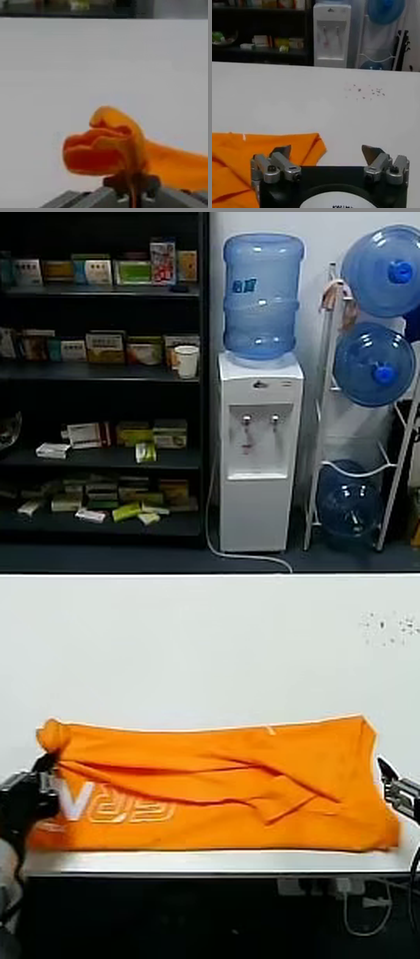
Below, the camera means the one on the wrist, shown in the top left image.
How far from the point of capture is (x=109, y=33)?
0.579 m

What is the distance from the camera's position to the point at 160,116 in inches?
15.52

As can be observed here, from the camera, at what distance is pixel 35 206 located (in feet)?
0.952

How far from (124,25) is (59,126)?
0.286 m

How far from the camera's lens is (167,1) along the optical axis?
1.604 metres

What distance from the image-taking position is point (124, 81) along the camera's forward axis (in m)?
0.455

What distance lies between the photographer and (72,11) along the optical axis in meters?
1.707

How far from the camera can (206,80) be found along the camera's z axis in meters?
0.463

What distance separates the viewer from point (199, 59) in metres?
0.511

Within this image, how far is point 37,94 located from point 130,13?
138.1cm

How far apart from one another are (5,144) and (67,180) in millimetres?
74

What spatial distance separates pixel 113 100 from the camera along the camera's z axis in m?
0.418

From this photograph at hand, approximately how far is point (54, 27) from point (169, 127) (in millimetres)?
295

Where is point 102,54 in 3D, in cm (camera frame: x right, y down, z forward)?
(-0.2, -6.6, 51.8)

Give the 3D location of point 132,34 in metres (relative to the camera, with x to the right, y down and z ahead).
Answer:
(0.043, -0.105, 0.582)

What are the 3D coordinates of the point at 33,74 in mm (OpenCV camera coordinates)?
(-84, -35, 464)

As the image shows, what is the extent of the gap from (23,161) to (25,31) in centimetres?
29.9
